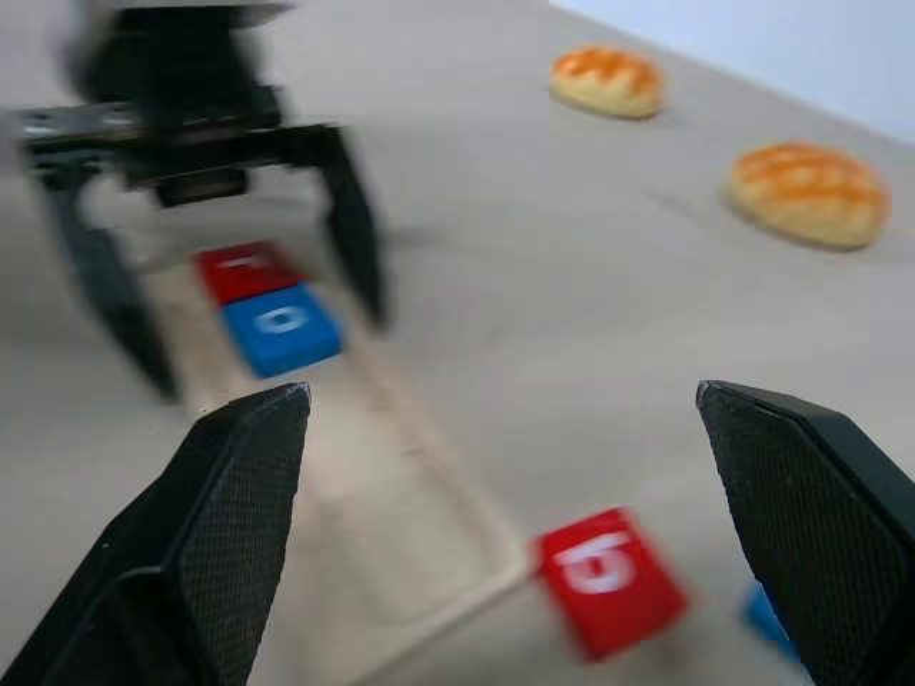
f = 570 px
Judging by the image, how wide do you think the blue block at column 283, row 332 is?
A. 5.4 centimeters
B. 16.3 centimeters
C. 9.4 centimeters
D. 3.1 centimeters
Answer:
D.
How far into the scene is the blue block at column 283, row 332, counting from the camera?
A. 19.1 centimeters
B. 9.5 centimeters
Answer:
A.
